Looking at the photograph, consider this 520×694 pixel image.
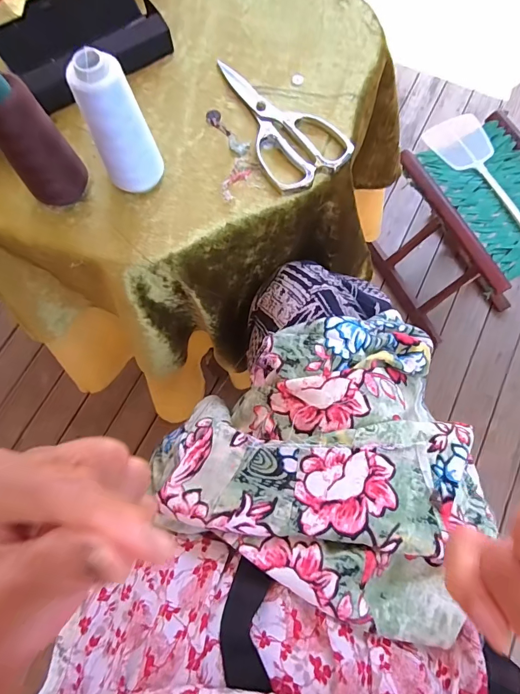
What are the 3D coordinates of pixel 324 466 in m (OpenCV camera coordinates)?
(0.053, 0.098, 0.318)

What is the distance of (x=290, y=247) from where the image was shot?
42.8 cm

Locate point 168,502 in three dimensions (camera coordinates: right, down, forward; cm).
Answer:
(-7.6, 13.0, 32.7)

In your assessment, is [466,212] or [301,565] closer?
[301,565]

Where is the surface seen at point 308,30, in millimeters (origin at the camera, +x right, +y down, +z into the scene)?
(54, -343, 434)

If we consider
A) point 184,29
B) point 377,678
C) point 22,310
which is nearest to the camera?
point 377,678

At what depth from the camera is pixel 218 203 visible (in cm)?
36.9

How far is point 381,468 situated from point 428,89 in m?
1.205

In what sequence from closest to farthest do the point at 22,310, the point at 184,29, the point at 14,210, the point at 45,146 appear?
the point at 45,146 < the point at 14,210 < the point at 184,29 < the point at 22,310

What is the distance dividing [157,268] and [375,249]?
0.705 metres

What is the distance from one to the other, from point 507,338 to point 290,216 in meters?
0.767

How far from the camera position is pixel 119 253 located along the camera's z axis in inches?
14.03

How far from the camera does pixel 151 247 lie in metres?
0.357

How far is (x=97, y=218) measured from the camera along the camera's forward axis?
1.220ft

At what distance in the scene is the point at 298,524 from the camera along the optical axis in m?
0.299

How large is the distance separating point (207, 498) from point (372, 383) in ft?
0.557

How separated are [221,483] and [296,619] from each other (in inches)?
4.39

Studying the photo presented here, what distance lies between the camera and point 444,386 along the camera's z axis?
0.884 meters

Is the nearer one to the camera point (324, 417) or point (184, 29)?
point (324, 417)

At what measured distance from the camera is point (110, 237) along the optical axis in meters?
0.361

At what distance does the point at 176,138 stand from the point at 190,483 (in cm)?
32.8

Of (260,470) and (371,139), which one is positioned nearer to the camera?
(260,470)

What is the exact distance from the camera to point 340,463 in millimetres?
316
